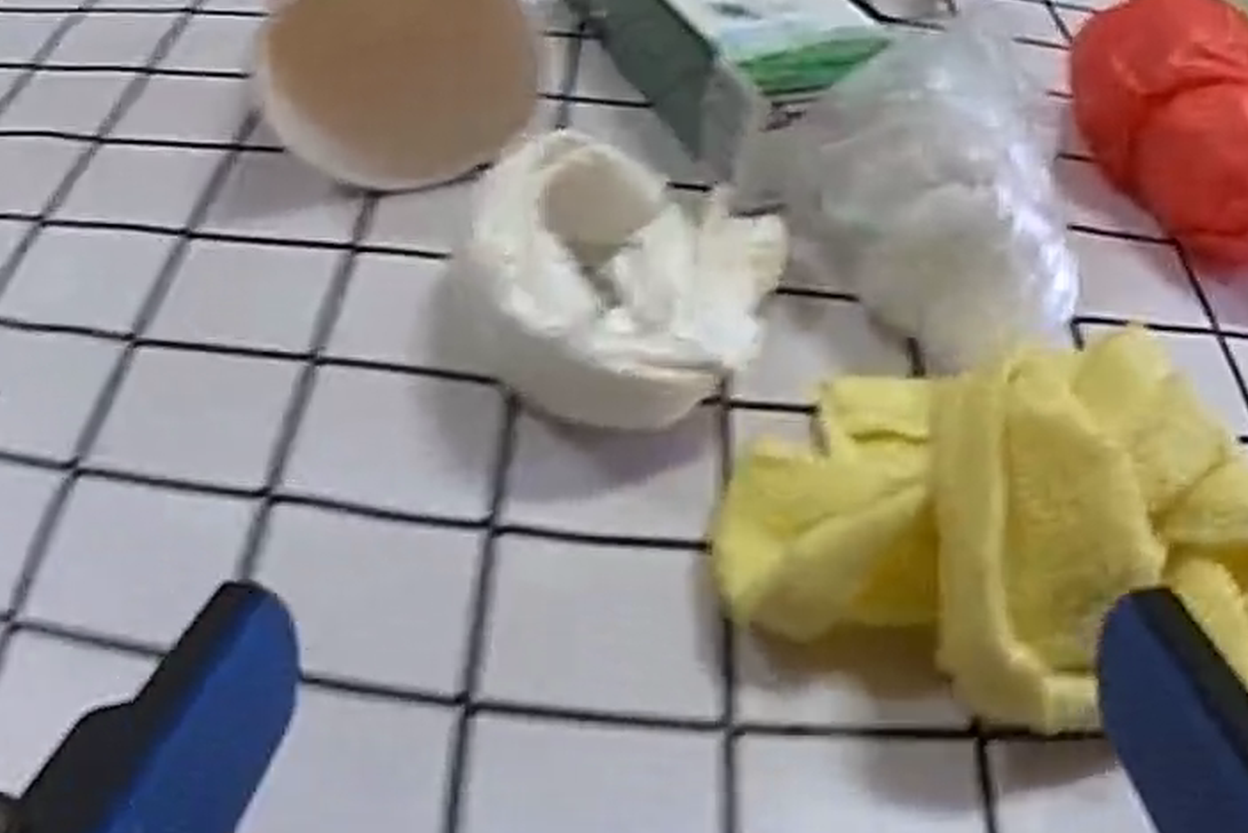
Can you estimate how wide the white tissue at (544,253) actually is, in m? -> 0.063 meters wide.
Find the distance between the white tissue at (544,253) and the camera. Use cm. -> 21.9 centimeters from the camera.
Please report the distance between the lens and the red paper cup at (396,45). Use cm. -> Maybe 25.9 centimeters.
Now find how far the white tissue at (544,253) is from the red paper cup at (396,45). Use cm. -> It's about 8.0 centimeters.
